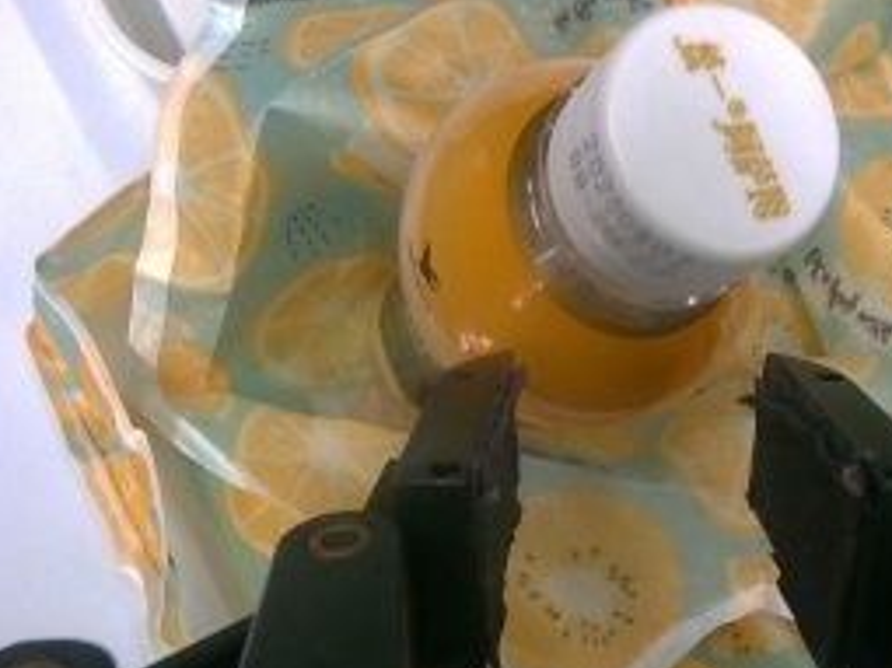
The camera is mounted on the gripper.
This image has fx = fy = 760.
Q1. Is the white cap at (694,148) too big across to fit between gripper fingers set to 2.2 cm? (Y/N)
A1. Y

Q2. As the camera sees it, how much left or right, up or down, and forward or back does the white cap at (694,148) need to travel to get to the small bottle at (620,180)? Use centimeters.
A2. Left: 0.8 cm / down: 0.4 cm / back: 0.1 cm

